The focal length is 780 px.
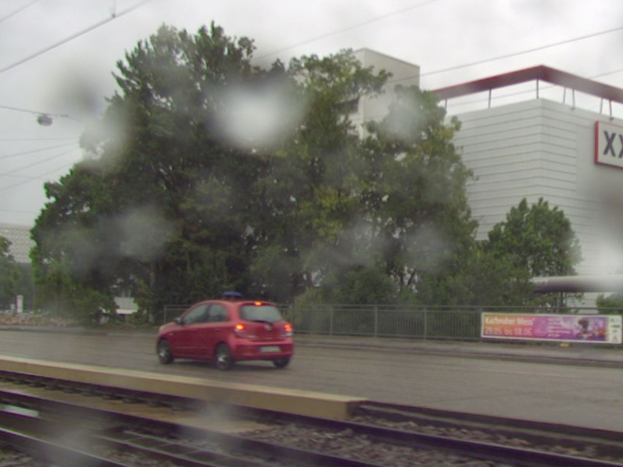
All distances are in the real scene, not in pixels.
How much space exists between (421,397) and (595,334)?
12.4 metres

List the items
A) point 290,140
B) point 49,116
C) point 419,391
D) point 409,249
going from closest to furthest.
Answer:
point 419,391
point 49,116
point 409,249
point 290,140

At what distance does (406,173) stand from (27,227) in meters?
22.0

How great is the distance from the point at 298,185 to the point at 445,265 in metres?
10.8

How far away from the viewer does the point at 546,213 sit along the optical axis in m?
48.6

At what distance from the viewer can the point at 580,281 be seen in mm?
40874

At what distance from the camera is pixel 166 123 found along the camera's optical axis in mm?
39775

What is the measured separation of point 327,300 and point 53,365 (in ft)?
54.4

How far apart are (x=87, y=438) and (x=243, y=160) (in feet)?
54.5

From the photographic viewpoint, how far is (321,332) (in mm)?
15852

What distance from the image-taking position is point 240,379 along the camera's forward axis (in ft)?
47.0

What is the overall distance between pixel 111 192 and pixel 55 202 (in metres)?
4.94

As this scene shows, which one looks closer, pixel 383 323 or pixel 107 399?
pixel 107 399

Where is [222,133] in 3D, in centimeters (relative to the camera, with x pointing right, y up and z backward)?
(-449, 501, -4164)

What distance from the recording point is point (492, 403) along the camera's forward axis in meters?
10.8

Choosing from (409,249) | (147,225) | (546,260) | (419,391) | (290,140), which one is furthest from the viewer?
(546,260)

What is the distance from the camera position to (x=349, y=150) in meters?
40.8

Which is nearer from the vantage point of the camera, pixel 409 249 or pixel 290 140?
pixel 409 249

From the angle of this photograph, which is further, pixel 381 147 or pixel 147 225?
pixel 147 225

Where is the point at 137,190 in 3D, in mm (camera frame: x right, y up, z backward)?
(-8544, 2021, -40164)

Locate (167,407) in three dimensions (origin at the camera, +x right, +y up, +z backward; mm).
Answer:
(-2106, -2517, -11754)

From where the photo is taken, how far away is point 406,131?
119 ft

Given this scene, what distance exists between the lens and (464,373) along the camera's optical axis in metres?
15.8
